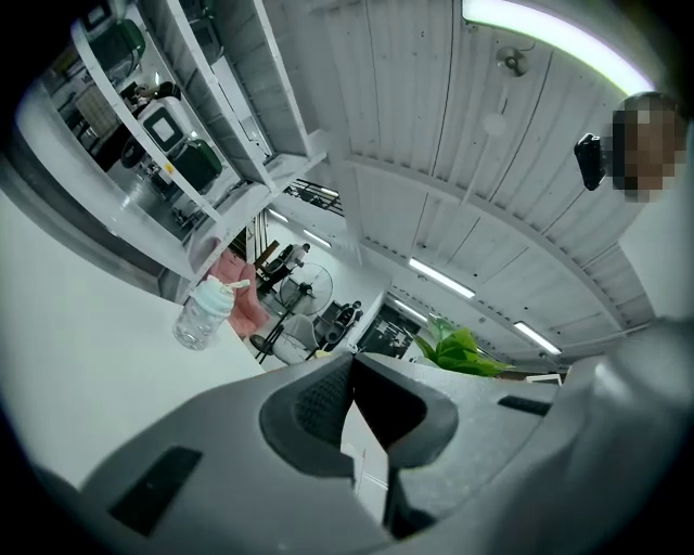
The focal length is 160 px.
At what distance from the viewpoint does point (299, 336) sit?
5.566 feet

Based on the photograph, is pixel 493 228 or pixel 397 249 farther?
pixel 397 249

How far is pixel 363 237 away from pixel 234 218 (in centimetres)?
292.5

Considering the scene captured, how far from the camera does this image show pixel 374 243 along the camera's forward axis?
12.228 ft

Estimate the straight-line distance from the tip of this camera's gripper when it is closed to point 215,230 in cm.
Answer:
163.9

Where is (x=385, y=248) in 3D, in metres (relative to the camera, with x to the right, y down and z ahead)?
(0.809, -0.580, 3.639)

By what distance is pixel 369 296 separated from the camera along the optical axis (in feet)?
13.96

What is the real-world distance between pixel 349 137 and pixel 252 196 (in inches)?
59.95

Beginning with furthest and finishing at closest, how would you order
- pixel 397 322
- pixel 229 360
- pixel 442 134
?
1. pixel 397 322
2. pixel 442 134
3. pixel 229 360

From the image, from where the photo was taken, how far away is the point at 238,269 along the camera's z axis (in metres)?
1.53

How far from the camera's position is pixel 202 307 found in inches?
9.93

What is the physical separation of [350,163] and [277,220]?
14.163ft

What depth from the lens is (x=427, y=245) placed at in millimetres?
2658

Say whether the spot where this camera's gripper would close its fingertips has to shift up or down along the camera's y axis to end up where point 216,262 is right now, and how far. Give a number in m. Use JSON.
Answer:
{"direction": "up", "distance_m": 0.149}

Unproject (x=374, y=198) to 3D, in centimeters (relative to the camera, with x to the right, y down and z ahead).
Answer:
(41.6, -126.7, 258.6)

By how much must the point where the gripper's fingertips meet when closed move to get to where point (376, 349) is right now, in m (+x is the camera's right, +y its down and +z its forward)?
(0.822, 2.274, 4.628)

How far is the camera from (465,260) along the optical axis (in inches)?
90.87

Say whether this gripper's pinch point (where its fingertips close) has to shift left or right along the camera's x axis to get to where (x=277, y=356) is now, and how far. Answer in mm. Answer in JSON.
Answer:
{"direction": "left", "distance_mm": 633}

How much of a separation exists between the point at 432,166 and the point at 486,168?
0.59m

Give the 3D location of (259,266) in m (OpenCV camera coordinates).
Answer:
(-2.362, -0.213, 3.970)

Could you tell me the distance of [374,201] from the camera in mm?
2633

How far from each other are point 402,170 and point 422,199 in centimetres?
50.5

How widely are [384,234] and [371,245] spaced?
0.52m

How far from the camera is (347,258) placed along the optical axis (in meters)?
4.71

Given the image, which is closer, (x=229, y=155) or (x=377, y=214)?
(x=229, y=155)

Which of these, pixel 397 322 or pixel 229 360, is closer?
pixel 229 360

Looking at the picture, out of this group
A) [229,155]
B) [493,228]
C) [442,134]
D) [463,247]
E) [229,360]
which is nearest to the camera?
[229,360]
